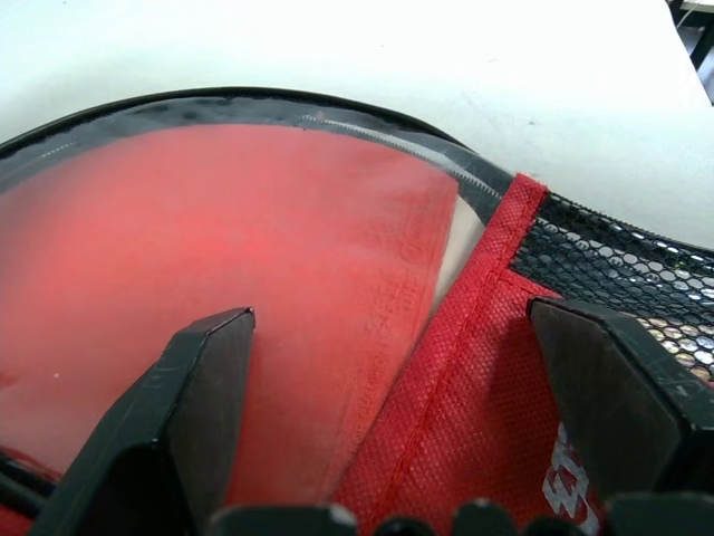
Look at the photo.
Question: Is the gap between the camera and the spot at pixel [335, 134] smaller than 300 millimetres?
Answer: Yes.

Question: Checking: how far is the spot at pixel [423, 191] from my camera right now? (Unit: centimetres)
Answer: I'd say 13.8 centimetres.

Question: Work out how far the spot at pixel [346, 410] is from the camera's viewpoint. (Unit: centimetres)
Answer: The spot at pixel [346, 410] sits about 9.4 centimetres away.

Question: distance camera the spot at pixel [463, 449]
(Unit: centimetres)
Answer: The spot at pixel [463, 449] sits about 8.9 centimetres away.

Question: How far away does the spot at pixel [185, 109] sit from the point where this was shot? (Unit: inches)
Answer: It's 6.7 inches away.

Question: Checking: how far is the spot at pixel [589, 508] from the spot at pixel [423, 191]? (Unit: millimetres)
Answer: 93 millimetres

